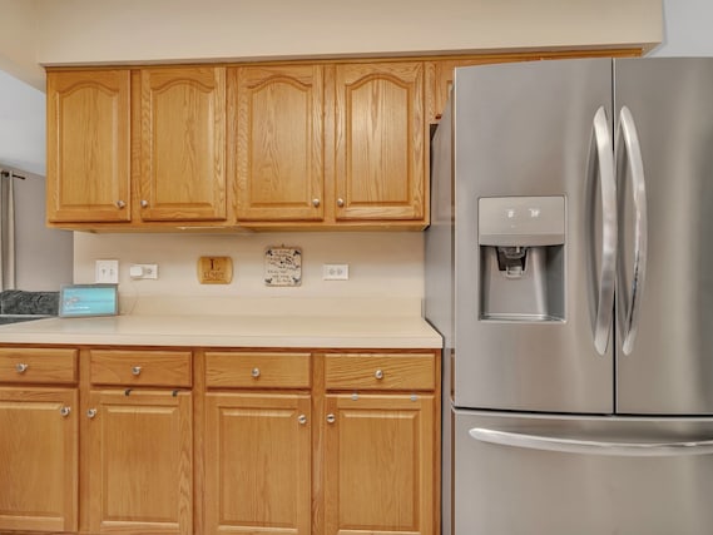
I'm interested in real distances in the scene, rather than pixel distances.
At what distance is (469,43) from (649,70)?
2.69 feet

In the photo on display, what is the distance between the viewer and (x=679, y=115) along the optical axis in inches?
46.2

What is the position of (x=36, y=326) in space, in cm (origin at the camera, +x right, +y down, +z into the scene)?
(-133, 24, 177)

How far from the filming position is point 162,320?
6.66 feet

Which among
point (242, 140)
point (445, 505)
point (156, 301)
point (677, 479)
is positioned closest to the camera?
point (677, 479)

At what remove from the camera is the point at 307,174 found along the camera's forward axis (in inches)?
73.6

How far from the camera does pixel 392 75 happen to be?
1842 millimetres

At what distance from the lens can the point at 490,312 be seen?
130cm

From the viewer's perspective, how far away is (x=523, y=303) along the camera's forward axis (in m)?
1.29

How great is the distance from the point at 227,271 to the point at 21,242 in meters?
5.13

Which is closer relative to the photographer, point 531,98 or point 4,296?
point 531,98

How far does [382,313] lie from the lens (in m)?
2.13

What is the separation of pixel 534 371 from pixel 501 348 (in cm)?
11

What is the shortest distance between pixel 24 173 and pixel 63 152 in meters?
4.95

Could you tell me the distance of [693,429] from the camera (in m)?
1.19

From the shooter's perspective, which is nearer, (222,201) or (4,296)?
(222,201)

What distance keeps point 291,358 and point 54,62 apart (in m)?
1.75

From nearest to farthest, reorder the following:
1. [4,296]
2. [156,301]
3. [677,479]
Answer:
[677,479]
[156,301]
[4,296]

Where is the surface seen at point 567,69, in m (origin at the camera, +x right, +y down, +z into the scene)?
(0.61, -0.57, 1.21)

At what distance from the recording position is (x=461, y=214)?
1.26 metres

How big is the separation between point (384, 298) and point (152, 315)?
1212 millimetres

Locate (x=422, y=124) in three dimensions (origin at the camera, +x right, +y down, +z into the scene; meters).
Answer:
(0.29, -0.62, 1.82)

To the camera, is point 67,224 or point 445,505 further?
point 67,224
